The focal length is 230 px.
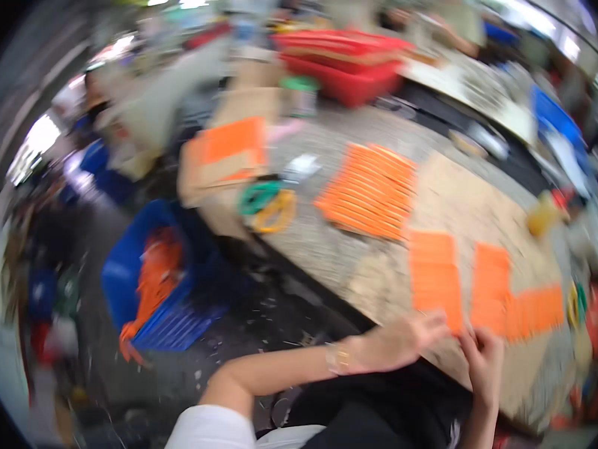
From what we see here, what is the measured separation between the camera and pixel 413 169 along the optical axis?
17.63 inches

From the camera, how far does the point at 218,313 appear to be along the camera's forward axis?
3.406 feet

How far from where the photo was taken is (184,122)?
26.45 inches

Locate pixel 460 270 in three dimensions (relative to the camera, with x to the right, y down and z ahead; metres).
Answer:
(0.290, 0.082, 0.334)

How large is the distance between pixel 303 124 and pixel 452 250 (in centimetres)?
48.7

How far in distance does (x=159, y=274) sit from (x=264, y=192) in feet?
2.445

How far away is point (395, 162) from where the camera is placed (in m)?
0.458

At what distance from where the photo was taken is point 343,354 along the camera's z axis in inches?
10.03

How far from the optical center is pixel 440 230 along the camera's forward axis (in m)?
0.381

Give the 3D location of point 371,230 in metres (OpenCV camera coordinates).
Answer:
(0.131, 0.010, 0.405)

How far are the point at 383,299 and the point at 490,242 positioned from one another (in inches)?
10.17

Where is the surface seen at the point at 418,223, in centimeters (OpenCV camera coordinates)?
(22.7, -0.3, 39.6)

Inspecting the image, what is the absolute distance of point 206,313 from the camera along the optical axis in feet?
3.260

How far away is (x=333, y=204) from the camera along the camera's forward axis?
0.446m

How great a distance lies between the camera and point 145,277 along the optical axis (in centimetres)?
90.7

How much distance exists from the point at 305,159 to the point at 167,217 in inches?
30.46
